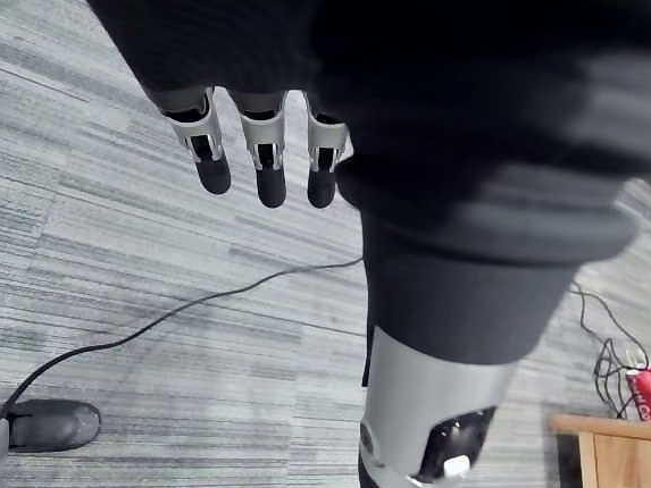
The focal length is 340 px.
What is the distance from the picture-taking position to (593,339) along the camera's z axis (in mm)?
1324

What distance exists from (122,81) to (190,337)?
501 millimetres

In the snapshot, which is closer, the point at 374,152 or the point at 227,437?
the point at 374,152

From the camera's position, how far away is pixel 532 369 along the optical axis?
3.551ft

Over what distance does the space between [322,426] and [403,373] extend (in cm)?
71.0

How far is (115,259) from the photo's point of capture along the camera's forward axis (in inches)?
23.38

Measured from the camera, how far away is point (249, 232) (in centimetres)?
71.6

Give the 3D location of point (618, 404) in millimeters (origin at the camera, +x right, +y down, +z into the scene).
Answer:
(1134, 622, 1294)

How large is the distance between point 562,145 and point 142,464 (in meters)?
0.697

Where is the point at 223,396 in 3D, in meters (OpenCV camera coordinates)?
(-0.183, 0.274, 0.622)

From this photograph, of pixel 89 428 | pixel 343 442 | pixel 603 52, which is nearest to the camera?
pixel 603 52

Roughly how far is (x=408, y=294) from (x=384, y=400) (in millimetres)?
28

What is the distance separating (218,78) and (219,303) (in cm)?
61.3

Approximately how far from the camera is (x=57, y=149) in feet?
1.951

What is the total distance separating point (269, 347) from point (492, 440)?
0.691 meters

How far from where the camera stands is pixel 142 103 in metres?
0.678

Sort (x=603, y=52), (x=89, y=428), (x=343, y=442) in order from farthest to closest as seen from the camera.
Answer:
(x=343, y=442) → (x=89, y=428) → (x=603, y=52)

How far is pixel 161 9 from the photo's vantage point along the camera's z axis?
0.219 feet

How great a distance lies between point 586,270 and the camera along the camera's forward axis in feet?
4.666

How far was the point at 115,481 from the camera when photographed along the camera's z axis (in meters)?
0.528

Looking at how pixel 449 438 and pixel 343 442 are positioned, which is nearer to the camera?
pixel 449 438

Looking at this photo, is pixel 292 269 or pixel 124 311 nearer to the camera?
pixel 124 311

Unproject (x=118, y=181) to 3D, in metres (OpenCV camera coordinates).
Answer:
(-0.367, -0.112, 0.625)
